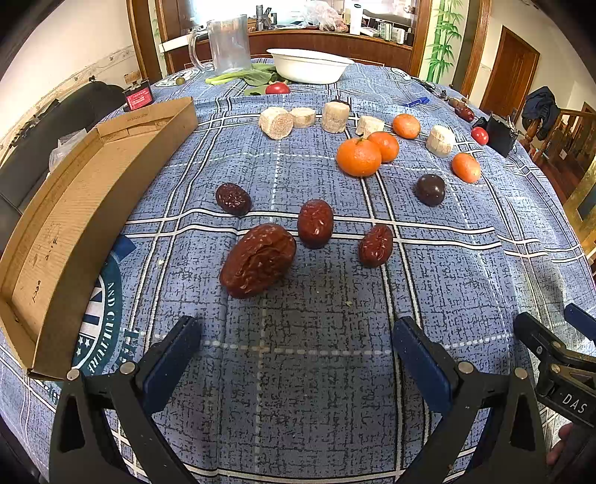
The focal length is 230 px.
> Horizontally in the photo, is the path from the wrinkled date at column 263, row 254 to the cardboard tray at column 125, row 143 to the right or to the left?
left
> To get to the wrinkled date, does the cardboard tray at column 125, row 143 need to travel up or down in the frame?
down
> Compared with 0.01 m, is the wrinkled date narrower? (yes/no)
no
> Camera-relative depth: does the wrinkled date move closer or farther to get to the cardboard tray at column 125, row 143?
farther
